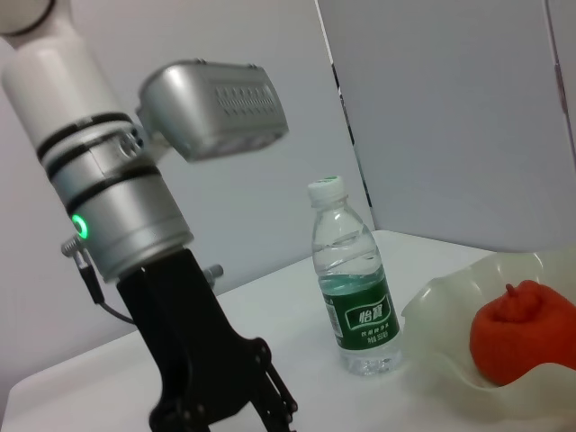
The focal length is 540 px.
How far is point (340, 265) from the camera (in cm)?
46.9
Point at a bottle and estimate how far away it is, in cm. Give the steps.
Pixel: (355, 298)
Endpoints: (325, 179), (377, 372)
Span in pixels = √((377 − 325)² + (372 − 179)²) = 200 px
True span ≈ 17.9 cm
Distance from the camera = focal length × true span / span in pixels = 540 × 17.9 / 200 = 48.3 cm
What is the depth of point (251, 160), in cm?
85.3
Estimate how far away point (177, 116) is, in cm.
29.9
